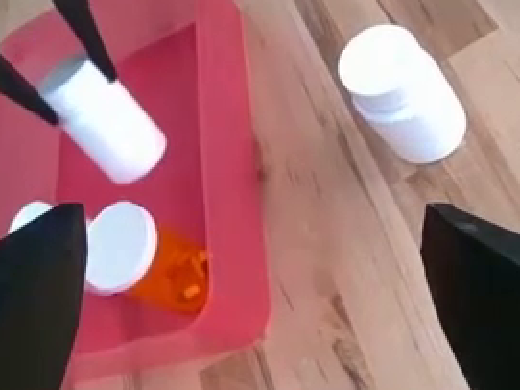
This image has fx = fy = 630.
[request] After mirroring the image left-to-right, is the white bottle located at [392, 77] on the left or right side?
A. right B. left
[reply] B.
[request] Say the white bottle located at [392, 77] is blown leftward. Does it drift toward the edge or the middle of the image?
A. the middle B. the edge
[reply] A.
